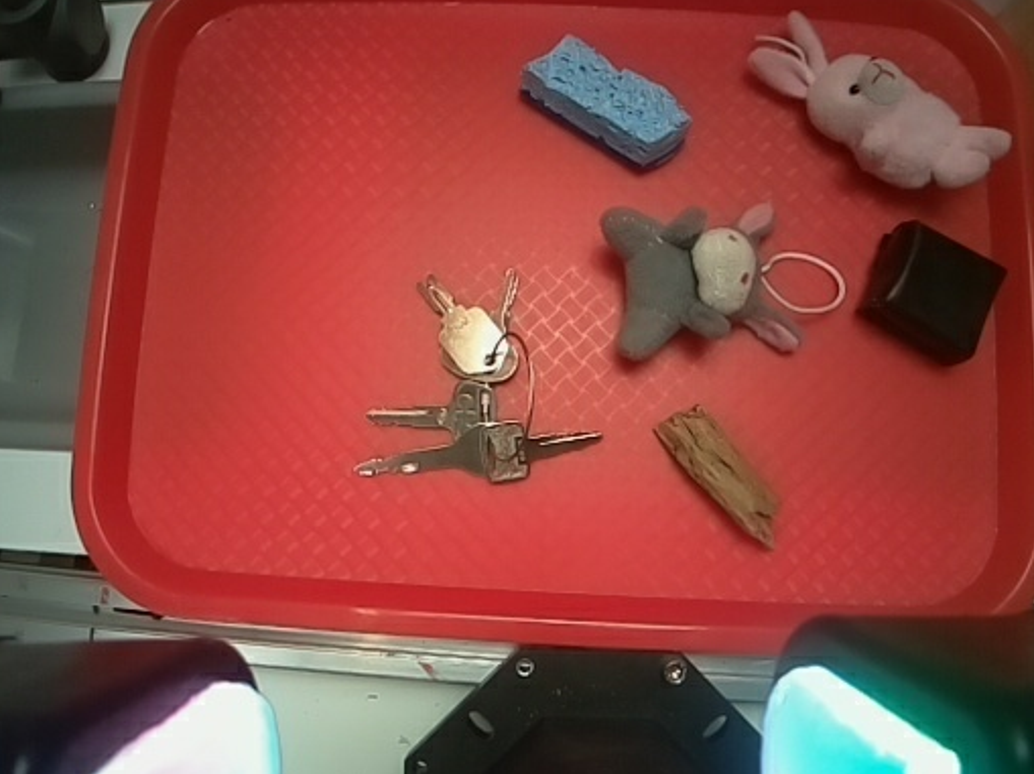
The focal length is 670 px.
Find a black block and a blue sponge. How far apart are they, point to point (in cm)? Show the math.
Black block: pixel (931, 293), depth ≈ 26.3 cm
Blue sponge: pixel (606, 106), depth ≈ 28.2 cm
Gap in the image plane ≈ 15.4 cm
Depth gap = 28.2 - 26.3 = 1.9 cm
Distance = √(gap in the image plane² + depth gap²) = √(15.4² + 1.9²) = 15.5 cm
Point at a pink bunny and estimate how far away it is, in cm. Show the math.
Position in the image: (874, 112)
Edges: (849, 149), (899, 68)
Size in pixels = √((899 - 849)² + (149 - 68)²) = 95 px
Actual size ≈ 3.8 cm
Distance = focal length × actual size / size in pixels = 670 × 3.8 / 95 = 26.8 cm
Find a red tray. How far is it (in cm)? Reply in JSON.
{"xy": [289, 246], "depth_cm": 30.3}
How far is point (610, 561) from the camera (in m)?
0.283
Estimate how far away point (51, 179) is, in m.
0.317
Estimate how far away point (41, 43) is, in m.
0.298
